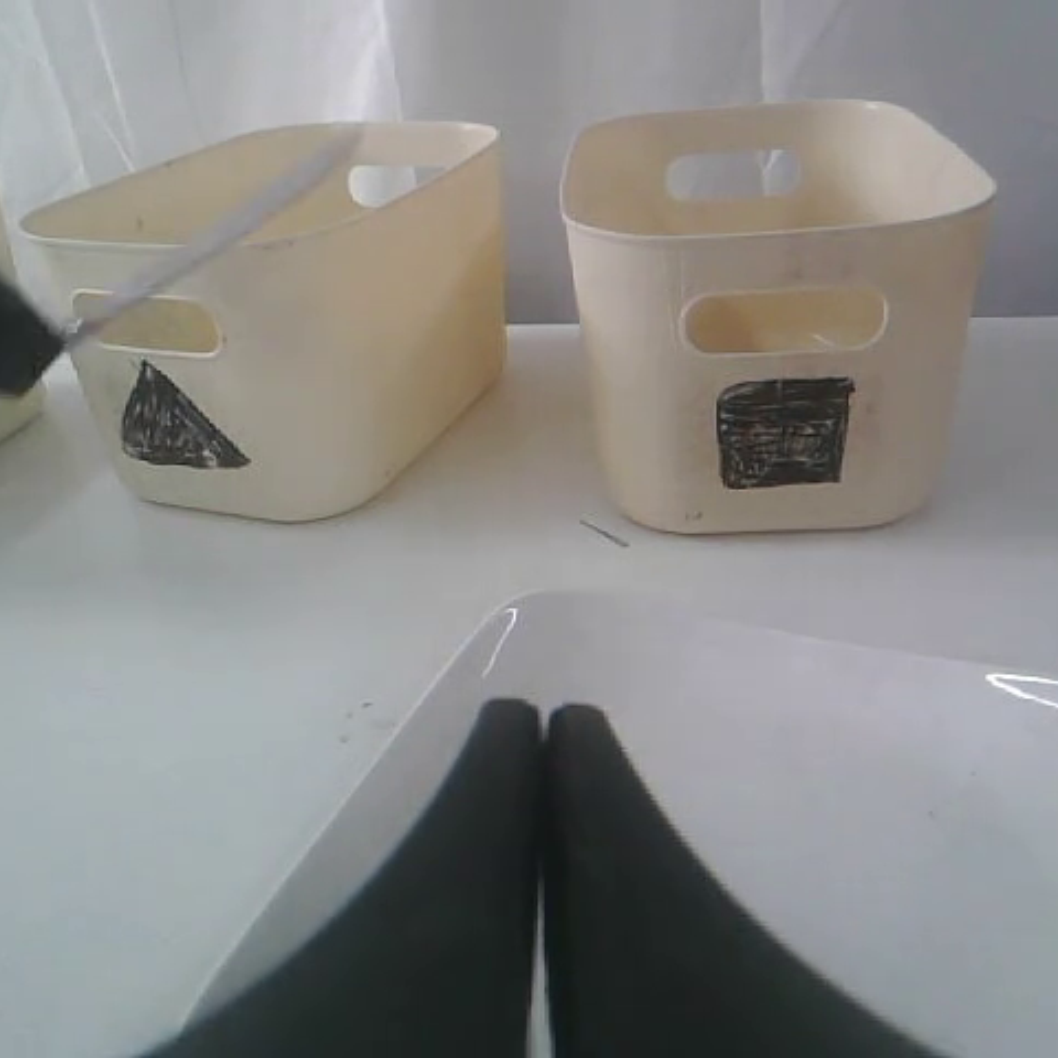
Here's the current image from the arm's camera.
Planning a pinch grasp on the triangle bin: how wide is it in inches?
9.1
I want to know how far the triangle bin is from the camera. (in inches)
19.0
